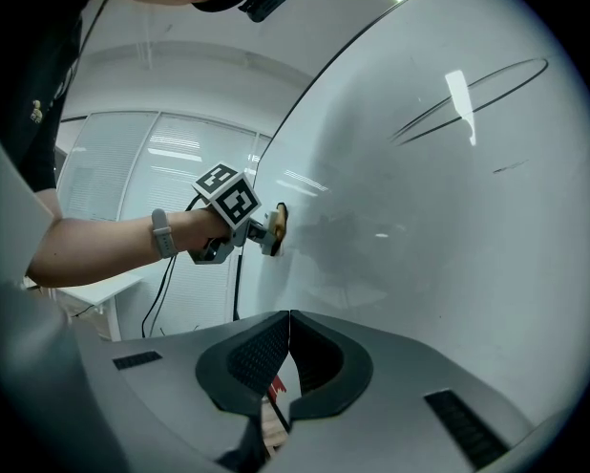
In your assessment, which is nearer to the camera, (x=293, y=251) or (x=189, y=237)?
(x=189, y=237)

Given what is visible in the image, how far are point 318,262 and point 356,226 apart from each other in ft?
0.251

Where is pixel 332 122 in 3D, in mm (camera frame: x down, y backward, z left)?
(-204, -216, -67)

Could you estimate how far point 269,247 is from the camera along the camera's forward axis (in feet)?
1.021

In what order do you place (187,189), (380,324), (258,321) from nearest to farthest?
(258,321)
(380,324)
(187,189)

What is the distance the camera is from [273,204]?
0.418m

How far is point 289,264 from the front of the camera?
276 millimetres

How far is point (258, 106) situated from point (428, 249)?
6.054 feet

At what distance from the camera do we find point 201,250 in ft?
0.681

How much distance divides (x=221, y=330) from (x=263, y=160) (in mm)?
746

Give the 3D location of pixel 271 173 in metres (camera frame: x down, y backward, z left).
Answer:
(-0.226, -0.491, 0.084)

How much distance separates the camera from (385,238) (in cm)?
12.2

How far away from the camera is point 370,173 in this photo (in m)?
0.143

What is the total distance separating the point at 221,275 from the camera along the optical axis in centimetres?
101.7

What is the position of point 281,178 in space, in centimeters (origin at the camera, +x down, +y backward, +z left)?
(-16.8, -39.8, 4.0)

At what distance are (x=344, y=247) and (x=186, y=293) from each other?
47.96 inches

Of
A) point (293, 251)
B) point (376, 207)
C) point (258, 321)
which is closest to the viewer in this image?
point (258, 321)

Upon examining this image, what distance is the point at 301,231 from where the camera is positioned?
257 millimetres

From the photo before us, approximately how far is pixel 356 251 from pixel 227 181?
186 mm

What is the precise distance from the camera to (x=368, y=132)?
0.487 ft

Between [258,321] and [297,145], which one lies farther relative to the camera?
[297,145]

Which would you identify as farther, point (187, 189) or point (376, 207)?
point (187, 189)

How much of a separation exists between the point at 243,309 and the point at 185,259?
0.692m
